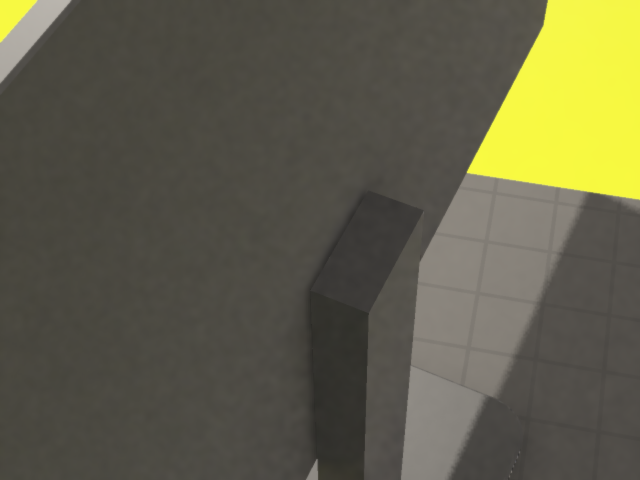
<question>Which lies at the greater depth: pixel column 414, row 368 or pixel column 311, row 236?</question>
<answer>pixel column 414, row 368</answer>
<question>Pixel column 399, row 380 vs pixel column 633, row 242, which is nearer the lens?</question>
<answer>pixel column 399, row 380</answer>
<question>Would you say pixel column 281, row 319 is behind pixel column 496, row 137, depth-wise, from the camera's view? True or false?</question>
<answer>False</answer>
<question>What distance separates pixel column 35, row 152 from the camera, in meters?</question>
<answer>0.250</answer>
